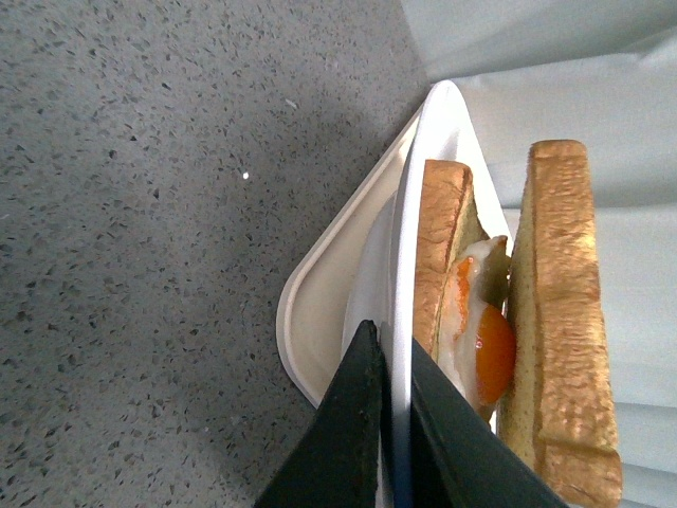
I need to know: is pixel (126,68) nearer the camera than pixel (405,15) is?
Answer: yes
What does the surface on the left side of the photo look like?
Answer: It is a dark grey surface with small light speckles.
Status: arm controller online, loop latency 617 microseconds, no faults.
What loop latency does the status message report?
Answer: The reported loop latency is 617 microseconds.
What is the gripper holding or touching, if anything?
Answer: A thin, white, curved object
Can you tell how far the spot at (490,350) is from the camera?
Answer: 13.2 centimeters
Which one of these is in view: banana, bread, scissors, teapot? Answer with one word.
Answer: Bread
